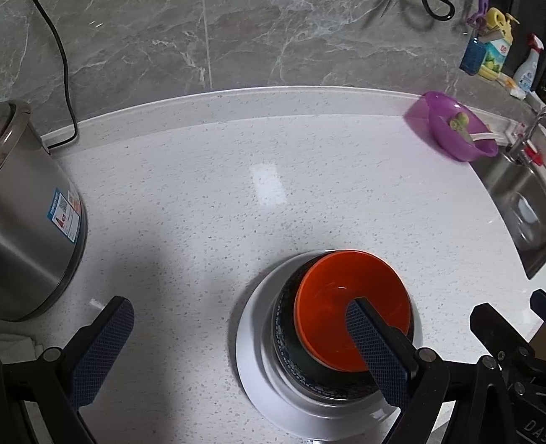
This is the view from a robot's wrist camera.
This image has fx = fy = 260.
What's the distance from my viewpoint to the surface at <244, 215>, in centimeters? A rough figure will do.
36 cm.
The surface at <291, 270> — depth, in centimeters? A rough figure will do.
29 cm.
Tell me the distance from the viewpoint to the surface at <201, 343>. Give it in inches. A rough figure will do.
10 in.
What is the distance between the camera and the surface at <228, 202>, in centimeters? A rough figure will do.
37 cm.
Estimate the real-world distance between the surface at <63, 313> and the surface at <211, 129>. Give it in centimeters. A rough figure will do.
41 cm.
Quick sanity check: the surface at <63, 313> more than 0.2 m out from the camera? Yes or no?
Yes.
